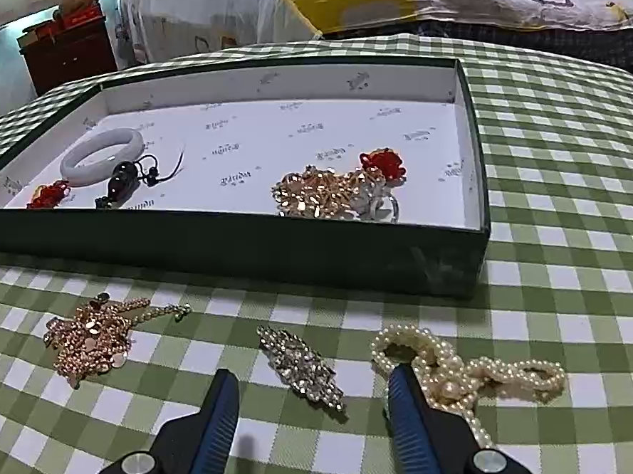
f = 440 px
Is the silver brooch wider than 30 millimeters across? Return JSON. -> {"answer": false}
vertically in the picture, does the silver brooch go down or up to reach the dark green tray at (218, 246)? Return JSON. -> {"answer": "up"}
